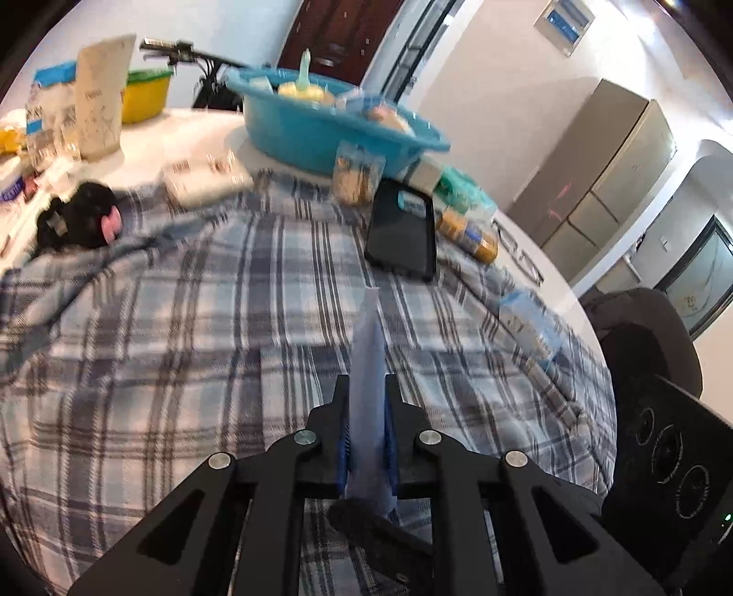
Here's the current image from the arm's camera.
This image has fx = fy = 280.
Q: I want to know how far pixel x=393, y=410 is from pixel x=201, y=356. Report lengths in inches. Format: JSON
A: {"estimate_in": 4.5}
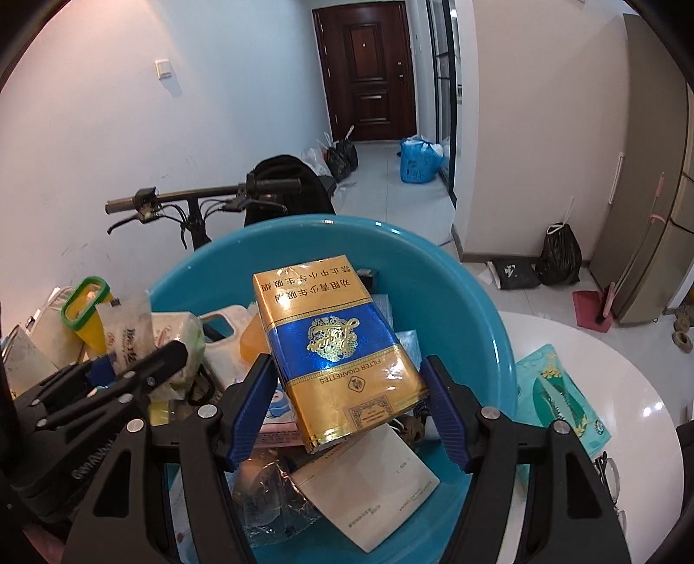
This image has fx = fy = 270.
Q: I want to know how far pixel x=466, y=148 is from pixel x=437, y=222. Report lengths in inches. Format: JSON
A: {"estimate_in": 25.8}
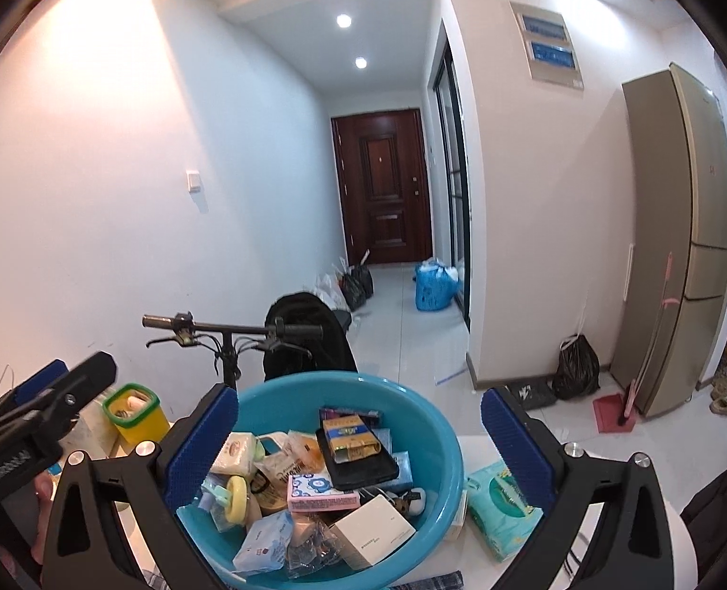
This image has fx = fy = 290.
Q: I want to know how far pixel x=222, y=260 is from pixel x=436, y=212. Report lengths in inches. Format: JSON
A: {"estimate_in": 106.3}
